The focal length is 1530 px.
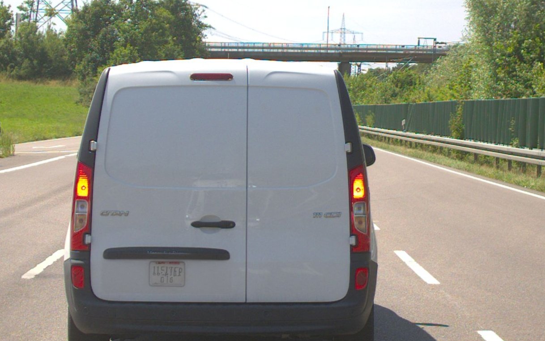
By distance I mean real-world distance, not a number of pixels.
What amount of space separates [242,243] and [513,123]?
3359 centimetres

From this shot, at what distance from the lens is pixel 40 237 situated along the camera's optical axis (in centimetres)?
1759

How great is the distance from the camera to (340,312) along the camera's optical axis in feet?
27.2

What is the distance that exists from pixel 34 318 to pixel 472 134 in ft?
124

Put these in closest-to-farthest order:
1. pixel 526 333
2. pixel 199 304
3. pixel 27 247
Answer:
1. pixel 199 304
2. pixel 526 333
3. pixel 27 247

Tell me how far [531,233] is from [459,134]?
3269 centimetres

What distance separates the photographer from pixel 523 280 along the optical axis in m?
13.8

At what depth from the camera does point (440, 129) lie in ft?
189

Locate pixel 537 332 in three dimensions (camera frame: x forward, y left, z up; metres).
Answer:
(10.66, -1.84, -1.11)

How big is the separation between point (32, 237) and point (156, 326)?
988 centimetres

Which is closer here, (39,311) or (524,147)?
(39,311)

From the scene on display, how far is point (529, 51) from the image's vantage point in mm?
53421

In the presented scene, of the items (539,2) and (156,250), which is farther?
(539,2)

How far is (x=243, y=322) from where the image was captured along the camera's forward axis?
8151 millimetres

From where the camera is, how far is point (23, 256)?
1536 cm

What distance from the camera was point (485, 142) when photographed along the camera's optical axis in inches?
1716

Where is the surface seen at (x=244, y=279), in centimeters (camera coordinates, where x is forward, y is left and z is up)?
(822, 15, -58)

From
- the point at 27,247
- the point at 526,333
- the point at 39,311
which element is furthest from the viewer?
the point at 27,247

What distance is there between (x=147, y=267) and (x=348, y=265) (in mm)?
1091

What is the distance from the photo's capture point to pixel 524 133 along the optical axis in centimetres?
3916

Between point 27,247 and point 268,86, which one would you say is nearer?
point 268,86

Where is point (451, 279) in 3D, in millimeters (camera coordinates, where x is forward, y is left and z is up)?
(13774, -1603, -973)

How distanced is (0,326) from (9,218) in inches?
392
